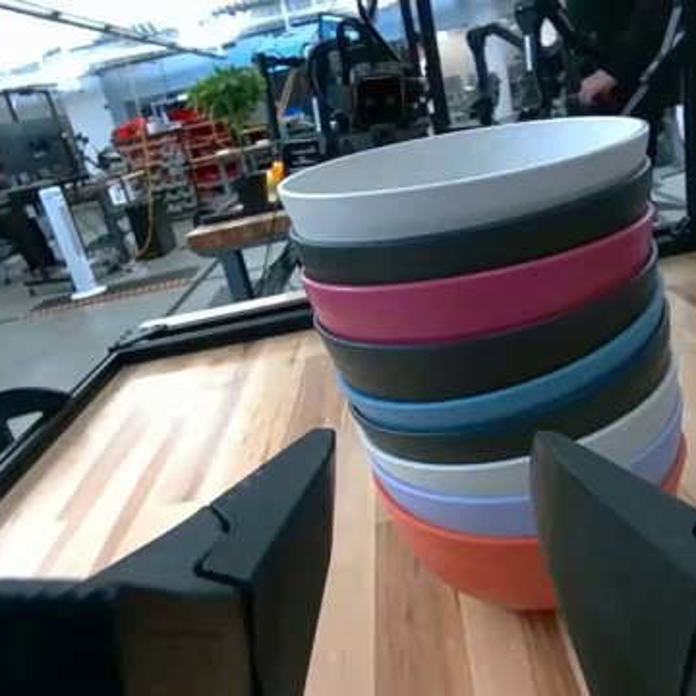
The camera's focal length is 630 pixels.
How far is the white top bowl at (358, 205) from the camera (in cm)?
22.0
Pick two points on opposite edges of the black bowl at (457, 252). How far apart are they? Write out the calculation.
Physical size ≈ 12.6 cm
Edge pixels: (304, 266), (648, 200)
Apparent size = √((648 − 304)² + (266 − 200)²) = 350 px
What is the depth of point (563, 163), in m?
0.195
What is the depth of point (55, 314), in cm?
493.9
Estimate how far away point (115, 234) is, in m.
5.555
